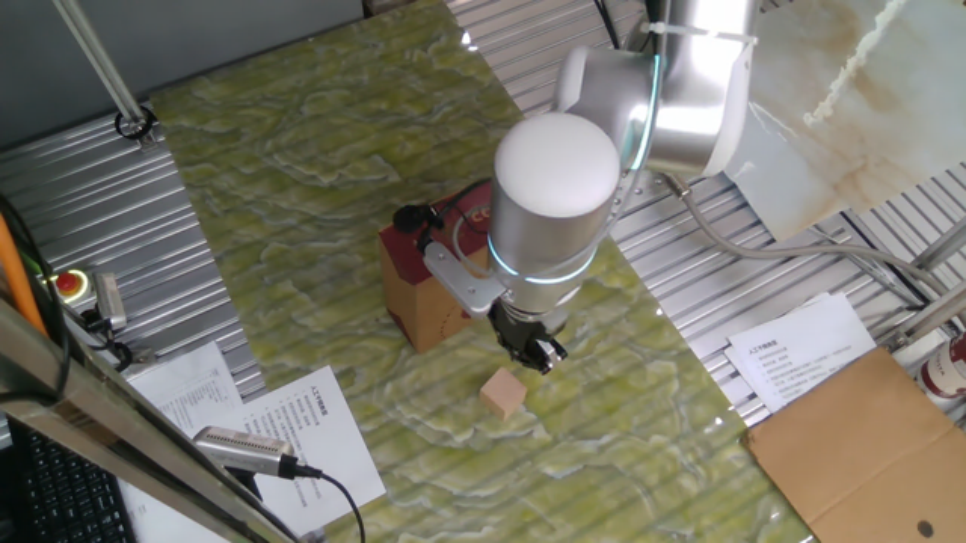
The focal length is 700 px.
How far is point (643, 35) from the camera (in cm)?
99.5
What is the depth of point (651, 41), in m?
0.986
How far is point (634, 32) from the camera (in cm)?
102.2
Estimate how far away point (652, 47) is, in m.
0.989
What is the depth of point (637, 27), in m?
1.018
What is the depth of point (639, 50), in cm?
101.1
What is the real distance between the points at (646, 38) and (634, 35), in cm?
3.3
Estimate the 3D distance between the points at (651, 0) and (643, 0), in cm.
1.4
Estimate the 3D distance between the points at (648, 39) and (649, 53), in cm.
1.9
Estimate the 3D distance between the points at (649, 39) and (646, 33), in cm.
1.0
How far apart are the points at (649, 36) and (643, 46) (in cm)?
1.8
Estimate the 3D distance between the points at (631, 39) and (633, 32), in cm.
1.2
